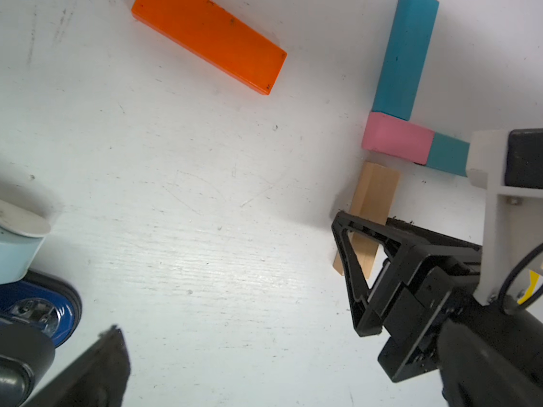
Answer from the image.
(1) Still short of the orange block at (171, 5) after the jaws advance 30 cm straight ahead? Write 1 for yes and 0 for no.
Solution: 0
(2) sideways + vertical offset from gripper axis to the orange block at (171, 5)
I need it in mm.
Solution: left: 66; up: 79
